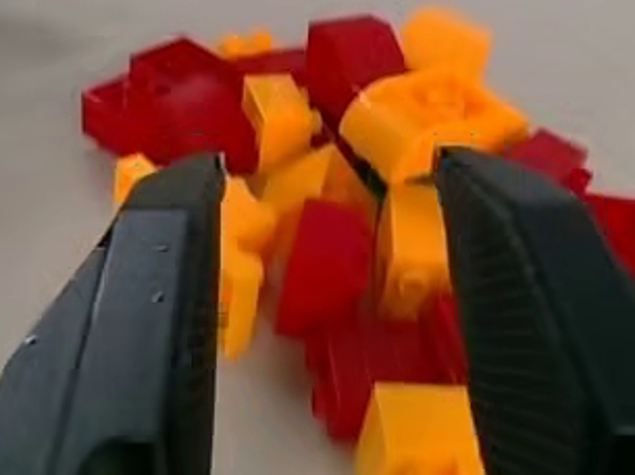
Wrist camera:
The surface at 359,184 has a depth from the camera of 0.283m.
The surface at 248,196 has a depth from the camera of 0.251m.
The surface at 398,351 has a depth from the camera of 0.233m.
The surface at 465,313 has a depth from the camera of 0.089m.
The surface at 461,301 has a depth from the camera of 0.092m.
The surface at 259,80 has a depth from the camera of 0.299m.
